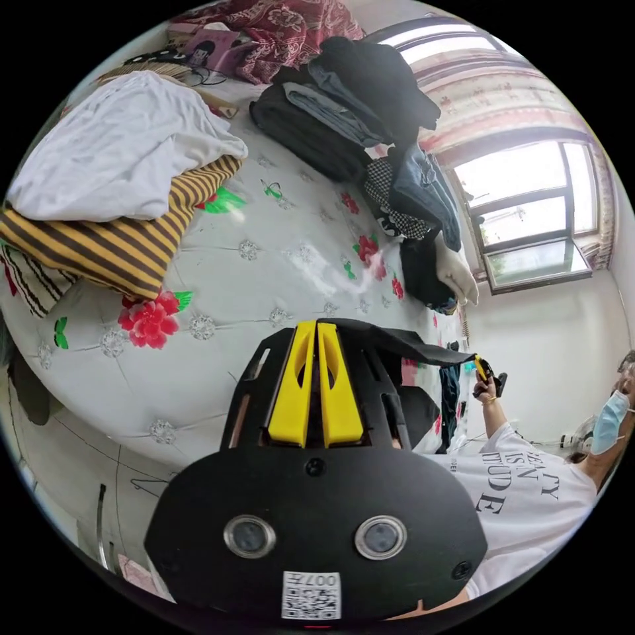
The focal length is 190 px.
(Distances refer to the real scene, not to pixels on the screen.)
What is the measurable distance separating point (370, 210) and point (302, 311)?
1.712 ft

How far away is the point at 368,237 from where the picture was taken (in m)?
0.550

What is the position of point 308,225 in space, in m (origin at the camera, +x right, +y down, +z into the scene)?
(-0.024, -0.213, 0.376)

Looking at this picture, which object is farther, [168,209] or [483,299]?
[483,299]

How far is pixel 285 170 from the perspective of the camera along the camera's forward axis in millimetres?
351

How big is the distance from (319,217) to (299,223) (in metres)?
0.076

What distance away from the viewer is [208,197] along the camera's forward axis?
0.200 m

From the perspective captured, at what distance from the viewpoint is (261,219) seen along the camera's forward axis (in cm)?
29.9

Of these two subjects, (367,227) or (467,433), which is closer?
(367,227)

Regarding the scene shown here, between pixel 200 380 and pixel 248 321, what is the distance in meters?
0.109

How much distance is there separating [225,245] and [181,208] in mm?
93

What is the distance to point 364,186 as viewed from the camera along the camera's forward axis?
1.738 ft

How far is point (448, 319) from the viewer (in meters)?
1.250

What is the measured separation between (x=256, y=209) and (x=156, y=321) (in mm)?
252

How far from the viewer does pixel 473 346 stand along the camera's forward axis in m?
1.864

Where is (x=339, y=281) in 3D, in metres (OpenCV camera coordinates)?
(0.046, -0.094, 0.418)

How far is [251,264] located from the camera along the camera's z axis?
0.914 feet

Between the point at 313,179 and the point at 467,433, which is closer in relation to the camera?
the point at 313,179

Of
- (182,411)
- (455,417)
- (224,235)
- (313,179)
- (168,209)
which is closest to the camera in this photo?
(168,209)

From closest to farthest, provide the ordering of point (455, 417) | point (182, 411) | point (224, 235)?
point (182, 411), point (224, 235), point (455, 417)

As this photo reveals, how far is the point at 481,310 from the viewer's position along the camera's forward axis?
1.908 meters

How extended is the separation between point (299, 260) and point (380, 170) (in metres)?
0.427

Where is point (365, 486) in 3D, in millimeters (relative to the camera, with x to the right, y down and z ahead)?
(13, 47, 40)
